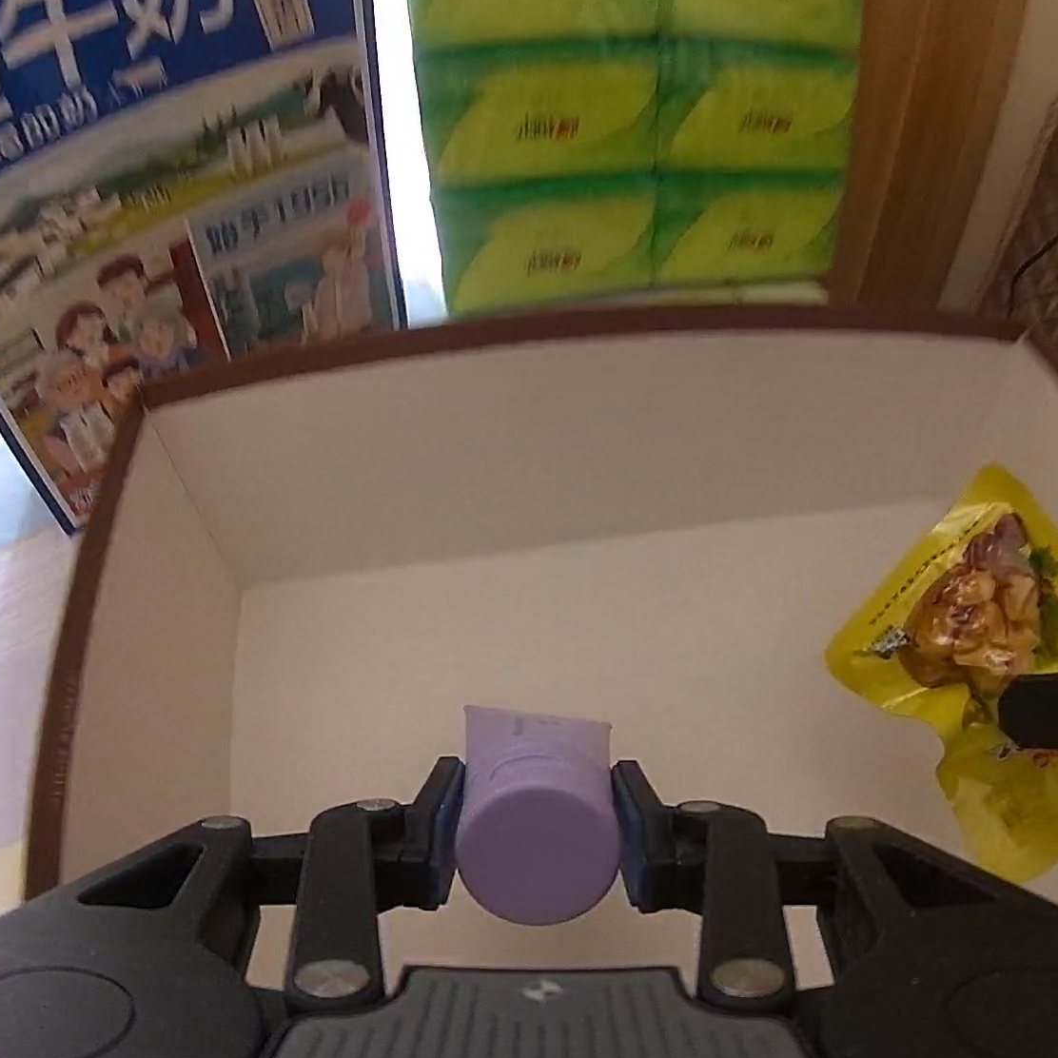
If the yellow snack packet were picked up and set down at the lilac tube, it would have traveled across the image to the left.
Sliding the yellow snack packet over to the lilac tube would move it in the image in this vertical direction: down.
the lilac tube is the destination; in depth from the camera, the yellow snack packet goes closer
